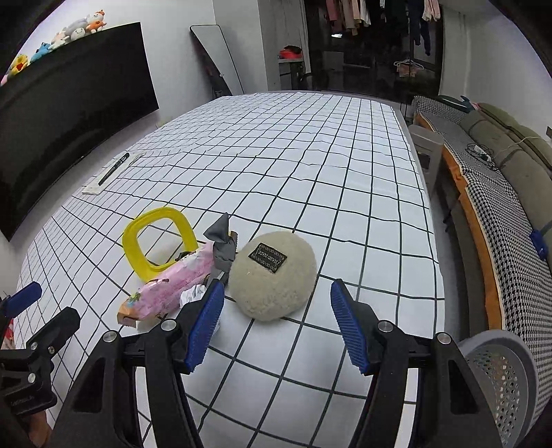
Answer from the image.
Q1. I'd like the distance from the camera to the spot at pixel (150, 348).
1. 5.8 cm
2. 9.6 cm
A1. 1

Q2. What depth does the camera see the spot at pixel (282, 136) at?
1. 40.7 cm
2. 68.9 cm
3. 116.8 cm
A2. 1

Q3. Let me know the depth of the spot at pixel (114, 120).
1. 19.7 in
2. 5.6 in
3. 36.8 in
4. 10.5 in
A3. 3

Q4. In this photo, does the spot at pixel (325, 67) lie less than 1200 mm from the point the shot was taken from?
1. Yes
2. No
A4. 2

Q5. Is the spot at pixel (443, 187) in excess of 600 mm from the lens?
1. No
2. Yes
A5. 2

